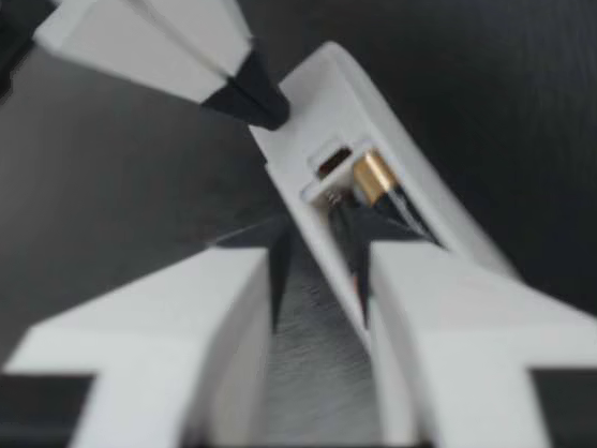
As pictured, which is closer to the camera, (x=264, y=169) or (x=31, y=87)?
(x=264, y=169)

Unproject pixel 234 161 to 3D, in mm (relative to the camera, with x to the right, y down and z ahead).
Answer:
(-27, -27, 293)

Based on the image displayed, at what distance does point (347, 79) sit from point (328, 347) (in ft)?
0.310

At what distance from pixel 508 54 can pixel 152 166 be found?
0.167 m

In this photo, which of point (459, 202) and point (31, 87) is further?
point (31, 87)

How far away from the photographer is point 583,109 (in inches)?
8.47

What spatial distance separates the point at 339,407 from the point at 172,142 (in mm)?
150

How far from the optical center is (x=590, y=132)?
0.212m

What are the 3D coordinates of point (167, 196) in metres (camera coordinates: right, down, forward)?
(-0.059, -0.012, 0.310)

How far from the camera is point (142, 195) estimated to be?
1.049 feet

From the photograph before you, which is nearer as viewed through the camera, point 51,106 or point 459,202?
point 459,202

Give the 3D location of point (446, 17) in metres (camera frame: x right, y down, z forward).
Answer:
(0.055, -0.076, 0.253)

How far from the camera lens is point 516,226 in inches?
8.51

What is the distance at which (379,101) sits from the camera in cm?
24.4

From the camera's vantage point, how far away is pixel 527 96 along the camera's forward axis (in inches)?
8.93

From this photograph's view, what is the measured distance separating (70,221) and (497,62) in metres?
0.221

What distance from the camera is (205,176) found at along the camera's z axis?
0.983 ft

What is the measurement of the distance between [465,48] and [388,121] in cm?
4.1

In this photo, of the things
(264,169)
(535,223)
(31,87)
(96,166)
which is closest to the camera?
(535,223)

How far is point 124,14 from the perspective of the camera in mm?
169

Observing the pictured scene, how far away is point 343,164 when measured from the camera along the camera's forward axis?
23.0cm

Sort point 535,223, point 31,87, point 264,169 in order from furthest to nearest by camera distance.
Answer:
point 31,87 → point 264,169 → point 535,223
